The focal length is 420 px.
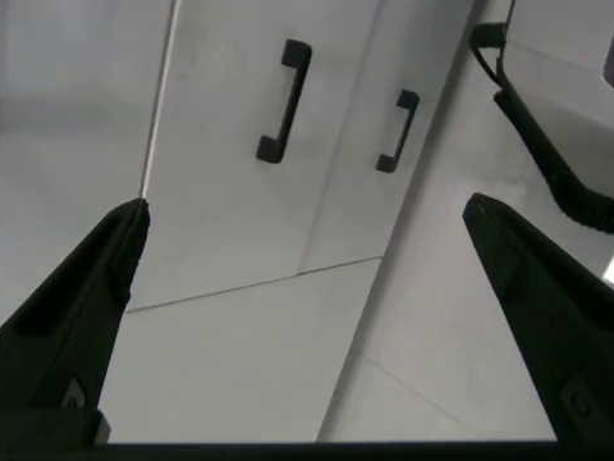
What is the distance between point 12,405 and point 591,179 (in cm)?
47.4

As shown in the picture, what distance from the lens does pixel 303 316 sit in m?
0.50

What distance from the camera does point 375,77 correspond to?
42.4 cm

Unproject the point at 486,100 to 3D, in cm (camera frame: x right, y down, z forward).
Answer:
(26.8, -19.4, 64.7)

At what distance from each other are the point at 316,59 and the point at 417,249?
43.5 cm

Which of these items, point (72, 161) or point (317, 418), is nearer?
point (72, 161)

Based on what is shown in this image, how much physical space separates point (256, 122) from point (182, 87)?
0.234 feet

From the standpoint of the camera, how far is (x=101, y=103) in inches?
9.75

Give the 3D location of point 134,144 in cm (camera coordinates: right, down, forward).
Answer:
(-11.4, -5.7, 27.2)

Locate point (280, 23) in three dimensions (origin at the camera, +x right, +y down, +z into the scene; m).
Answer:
(-0.020, -0.156, 0.319)

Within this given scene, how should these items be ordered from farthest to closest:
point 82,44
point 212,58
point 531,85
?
point 531,85 → point 212,58 → point 82,44

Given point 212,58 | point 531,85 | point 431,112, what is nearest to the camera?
point 212,58

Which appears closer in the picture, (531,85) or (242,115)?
(242,115)

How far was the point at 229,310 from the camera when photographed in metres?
0.40

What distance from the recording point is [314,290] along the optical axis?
49.0 cm

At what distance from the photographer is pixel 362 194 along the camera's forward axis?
1.597 feet

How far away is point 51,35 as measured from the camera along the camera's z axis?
217mm

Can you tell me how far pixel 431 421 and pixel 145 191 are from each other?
64.2 centimetres

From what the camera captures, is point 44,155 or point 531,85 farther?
point 531,85

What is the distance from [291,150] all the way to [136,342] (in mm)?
209

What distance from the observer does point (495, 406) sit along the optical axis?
0.66 metres

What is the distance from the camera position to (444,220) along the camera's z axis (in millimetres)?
687

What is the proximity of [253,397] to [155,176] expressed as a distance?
310 mm
